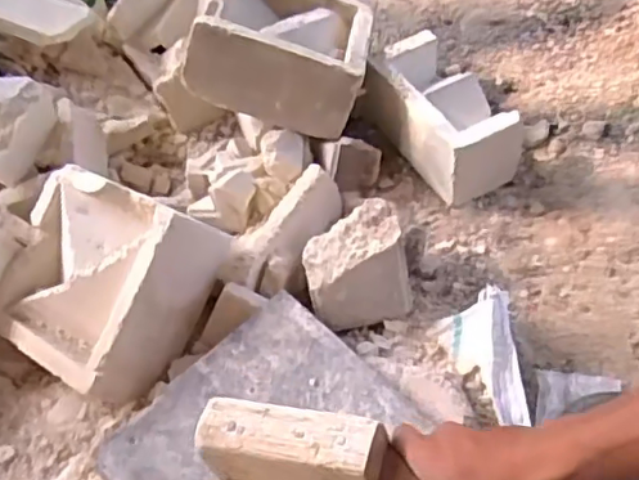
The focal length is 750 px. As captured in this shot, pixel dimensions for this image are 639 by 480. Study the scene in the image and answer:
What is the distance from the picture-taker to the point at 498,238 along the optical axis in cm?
87.0

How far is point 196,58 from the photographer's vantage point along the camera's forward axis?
866 millimetres

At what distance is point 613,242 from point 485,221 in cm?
14.9

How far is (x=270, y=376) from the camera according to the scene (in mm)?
711

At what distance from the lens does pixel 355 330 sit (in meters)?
0.794

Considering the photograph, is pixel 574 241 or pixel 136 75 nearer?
pixel 574 241

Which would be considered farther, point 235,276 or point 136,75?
point 136,75

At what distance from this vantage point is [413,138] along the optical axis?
919mm

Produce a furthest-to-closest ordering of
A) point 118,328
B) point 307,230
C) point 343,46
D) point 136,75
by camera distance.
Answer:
point 136,75
point 343,46
point 307,230
point 118,328

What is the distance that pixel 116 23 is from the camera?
44.03 inches

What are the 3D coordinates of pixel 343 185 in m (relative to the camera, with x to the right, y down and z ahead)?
(0.031, -0.066, 0.925)

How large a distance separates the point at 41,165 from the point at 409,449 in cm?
69.9

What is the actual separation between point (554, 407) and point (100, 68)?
0.787 meters

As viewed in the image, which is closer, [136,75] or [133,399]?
[133,399]

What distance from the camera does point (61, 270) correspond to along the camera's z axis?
0.846 meters

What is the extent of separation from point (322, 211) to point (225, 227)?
0.124 metres

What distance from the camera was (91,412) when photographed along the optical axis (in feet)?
2.576

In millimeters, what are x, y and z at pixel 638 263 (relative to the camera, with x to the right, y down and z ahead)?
(355, 26, 811)

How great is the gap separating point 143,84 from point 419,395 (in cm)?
66.0

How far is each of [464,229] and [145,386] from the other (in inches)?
15.91

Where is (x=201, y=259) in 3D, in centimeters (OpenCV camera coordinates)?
(-12.1, 2.0, 78.0)

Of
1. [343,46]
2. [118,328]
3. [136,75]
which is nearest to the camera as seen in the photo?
[118,328]

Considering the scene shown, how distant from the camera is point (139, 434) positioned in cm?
70.0
